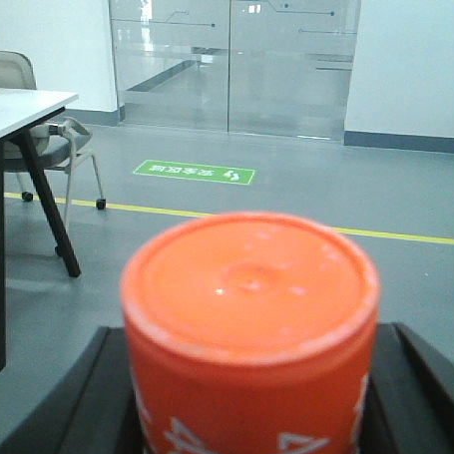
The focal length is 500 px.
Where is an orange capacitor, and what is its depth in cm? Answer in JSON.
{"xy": [250, 290], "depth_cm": 8.4}
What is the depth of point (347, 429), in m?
0.080
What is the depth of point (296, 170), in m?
3.317
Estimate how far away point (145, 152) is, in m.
3.581
